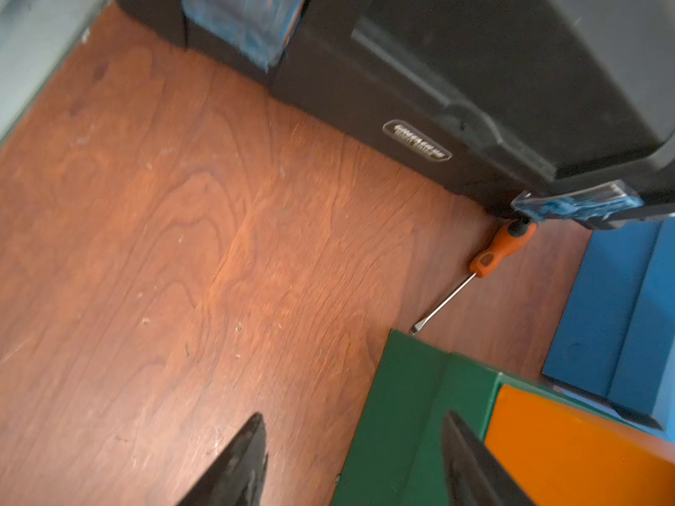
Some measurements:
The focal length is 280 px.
**What's the range from the camera to the orange-handled screwdriver at pixel x=497, y=249? Answer in a sentence.**
The orange-handled screwdriver at pixel x=497, y=249 is at a depth of 12.0 inches.

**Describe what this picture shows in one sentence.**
A gripper's two dark fingers reach in over a wood-grain surface where a screwdriver with an orange handle lies among a large black case, a green and orange box-like object and a blue object.

**Relative to the spot at pixel x=495, y=466, how far back does the spot at pixel x=481, y=248 sit? Answer in a sentence.**
The spot at pixel x=481, y=248 sits deeper in the scene than the spot at pixel x=495, y=466, by 10.3 inches.

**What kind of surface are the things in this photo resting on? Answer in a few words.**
A reddish-brown wood-grain surface

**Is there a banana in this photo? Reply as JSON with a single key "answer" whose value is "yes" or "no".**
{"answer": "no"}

